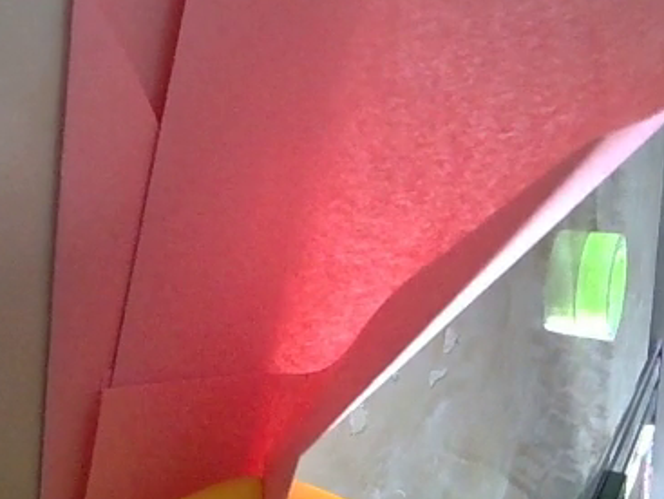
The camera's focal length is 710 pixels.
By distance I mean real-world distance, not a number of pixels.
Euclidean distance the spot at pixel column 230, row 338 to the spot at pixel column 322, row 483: 5 centimeters
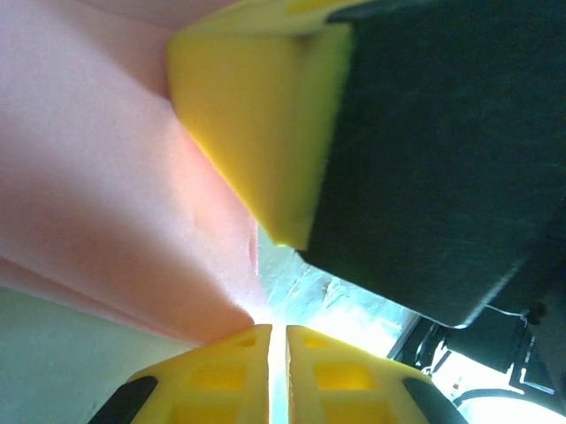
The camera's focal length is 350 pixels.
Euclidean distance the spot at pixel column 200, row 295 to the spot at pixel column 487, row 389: 33 centimeters
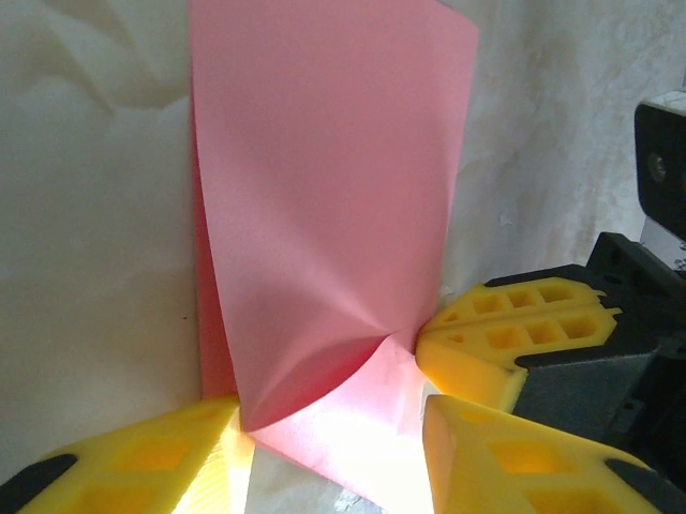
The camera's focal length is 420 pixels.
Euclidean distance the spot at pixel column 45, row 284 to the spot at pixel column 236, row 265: 4 centimeters
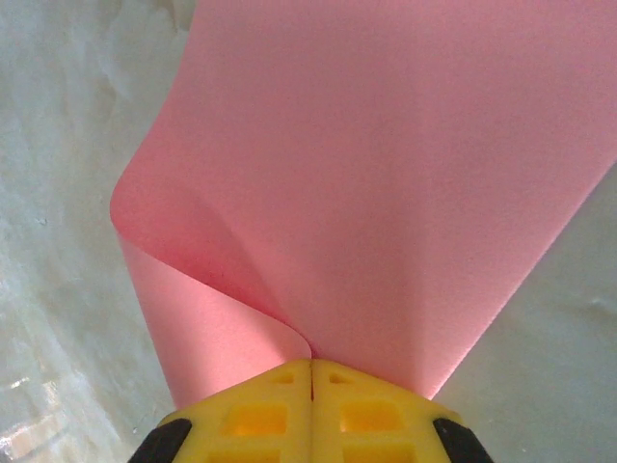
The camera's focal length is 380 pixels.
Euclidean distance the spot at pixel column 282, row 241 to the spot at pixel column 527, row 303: 5 centimeters
